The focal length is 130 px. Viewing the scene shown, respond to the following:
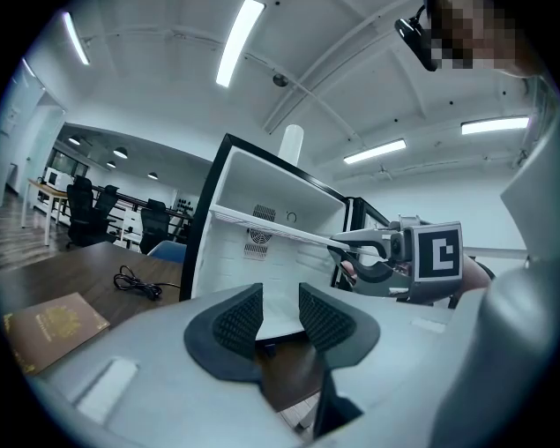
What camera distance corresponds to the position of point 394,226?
163 mm

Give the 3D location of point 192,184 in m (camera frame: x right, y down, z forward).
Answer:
(-2.068, -0.918, 2.752)

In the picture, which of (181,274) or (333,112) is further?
(333,112)

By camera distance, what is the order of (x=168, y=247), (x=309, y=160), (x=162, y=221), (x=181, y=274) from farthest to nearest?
(x=309, y=160)
(x=162, y=221)
(x=168, y=247)
(x=181, y=274)

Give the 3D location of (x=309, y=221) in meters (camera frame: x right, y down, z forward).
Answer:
(0.116, -0.008, 0.508)

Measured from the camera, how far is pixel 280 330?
304 mm

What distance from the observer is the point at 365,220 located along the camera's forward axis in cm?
37.0

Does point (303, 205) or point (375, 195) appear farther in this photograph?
point (375, 195)

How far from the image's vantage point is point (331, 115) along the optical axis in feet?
6.353

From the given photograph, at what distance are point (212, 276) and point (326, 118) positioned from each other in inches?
115.96

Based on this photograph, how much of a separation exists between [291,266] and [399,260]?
1.487 feet

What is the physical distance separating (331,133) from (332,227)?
2909mm

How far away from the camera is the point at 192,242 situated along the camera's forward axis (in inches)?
7.93

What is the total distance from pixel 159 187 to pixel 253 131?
255.5 cm

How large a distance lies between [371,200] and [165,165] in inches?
202.15

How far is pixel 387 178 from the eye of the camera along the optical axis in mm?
2715

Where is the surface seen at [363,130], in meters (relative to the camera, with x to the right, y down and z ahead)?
(1.609, -1.800, 1.967)

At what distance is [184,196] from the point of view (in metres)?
2.717

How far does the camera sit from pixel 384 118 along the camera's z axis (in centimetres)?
154.6

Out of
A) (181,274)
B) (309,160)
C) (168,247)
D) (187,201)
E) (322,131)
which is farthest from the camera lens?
(309,160)

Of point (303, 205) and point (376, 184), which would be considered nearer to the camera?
point (303, 205)

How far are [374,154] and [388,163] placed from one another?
968 mm

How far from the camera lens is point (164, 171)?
7.787ft
